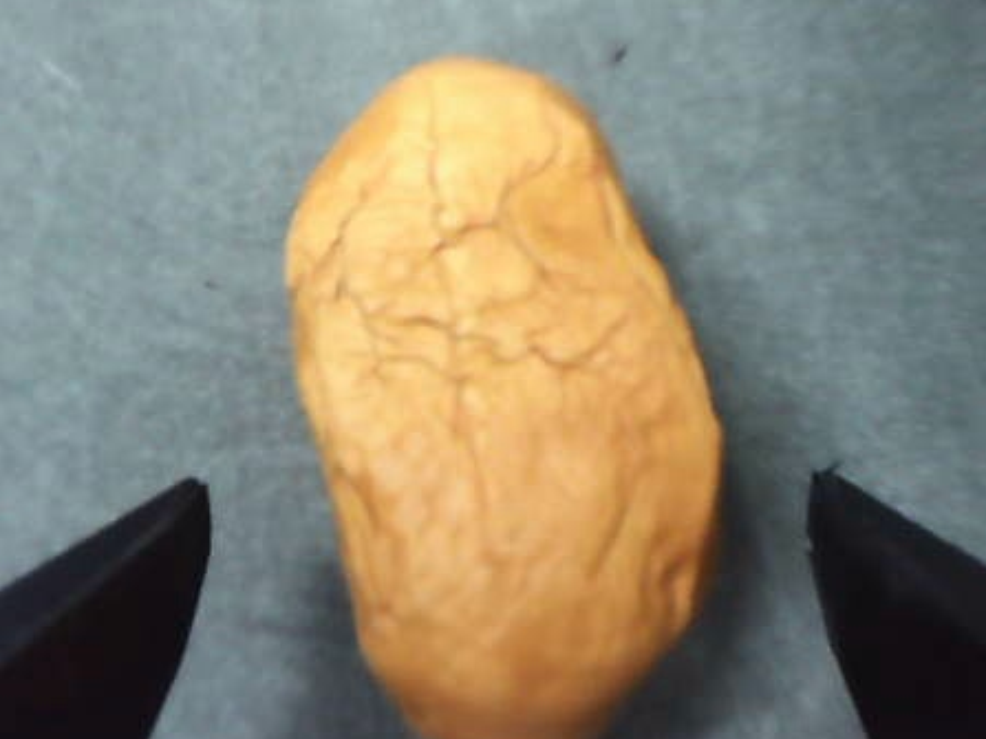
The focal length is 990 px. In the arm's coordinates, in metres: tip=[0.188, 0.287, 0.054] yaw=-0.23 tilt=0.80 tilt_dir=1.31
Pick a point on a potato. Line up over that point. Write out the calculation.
Potato: pixel (499, 371)
Going straight down, the gripper lands at: (517, 509)
Error right in the image ≈ -0.003 m
Error up in the image ≈ 0.013 m
Image right, in the arm's axes = (cos(yaw), sin(yaw)) = (cos(-0.23), sin(-0.23)) = (0.974, -0.228)
Image up, in the arm's axes = (-sin(yaw), cos(yaw)) = (0.228, 0.974)
Move = error right × image right + error up × image up = -0.003 × (0.974, -0.228) + 0.013 × (0.228, 0.974) = (0.000, 0.013) m
New position = tip + move = (0.188, 0.287) + (0.000, 0.013) = (0.188, 0.300) m
Length of the move = √(0.000² + 0.013²) = 0.013 m
Lined up before moving (within 0.02 m)? 0.013 < 0.02, so yes
